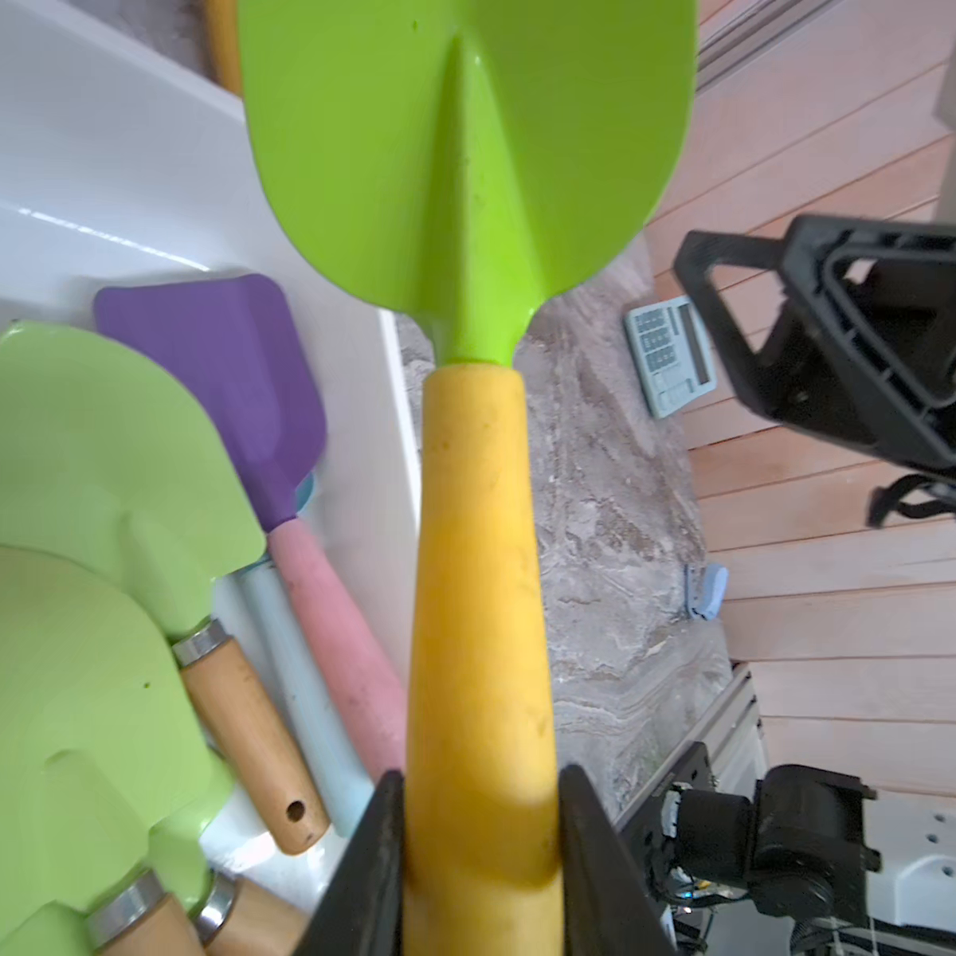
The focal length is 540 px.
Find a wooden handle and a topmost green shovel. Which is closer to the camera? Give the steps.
Wooden handle: pixel (224, 685), depth ≈ 19.0 cm
Topmost green shovel: pixel (468, 134), depth ≈ 8.6 cm
Comparison: 8.6 < 19.0
Closer to the camera: topmost green shovel
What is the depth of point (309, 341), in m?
0.23
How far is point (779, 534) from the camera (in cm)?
68.0
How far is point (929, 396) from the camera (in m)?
0.15
